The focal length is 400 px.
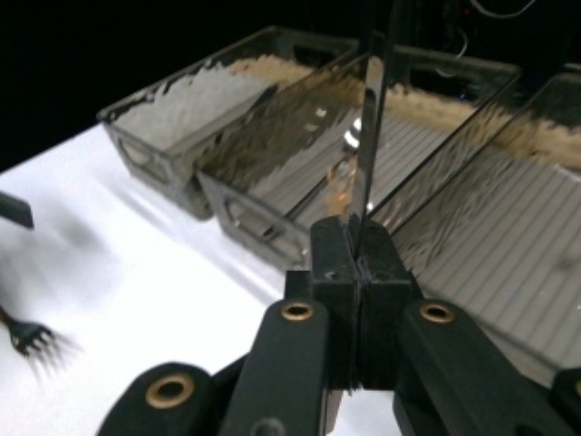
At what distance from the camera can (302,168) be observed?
1.362 feet

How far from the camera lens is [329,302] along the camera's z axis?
7.8 cm

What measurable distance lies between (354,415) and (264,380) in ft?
0.68

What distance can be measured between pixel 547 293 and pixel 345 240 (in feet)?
0.78

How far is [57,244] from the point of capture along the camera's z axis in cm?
40.3

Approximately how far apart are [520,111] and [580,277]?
12.9cm

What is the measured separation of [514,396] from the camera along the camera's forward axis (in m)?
0.05

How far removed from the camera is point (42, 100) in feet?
2.40

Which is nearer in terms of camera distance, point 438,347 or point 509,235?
point 438,347

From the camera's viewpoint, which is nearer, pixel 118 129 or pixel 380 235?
pixel 380 235

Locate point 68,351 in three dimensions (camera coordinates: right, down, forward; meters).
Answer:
(-0.170, 0.102, 0.307)

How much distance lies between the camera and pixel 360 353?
3.17 inches

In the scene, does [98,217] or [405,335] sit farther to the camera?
[98,217]

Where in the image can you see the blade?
(373, 128)

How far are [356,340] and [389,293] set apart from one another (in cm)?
1.3

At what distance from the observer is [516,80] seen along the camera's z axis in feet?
1.11

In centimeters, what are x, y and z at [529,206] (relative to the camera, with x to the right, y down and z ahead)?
(19.9, -1.0, 32.0)

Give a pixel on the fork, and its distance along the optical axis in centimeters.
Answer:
(31,335), 32.1 centimeters

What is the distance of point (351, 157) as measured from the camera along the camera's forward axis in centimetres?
41.2
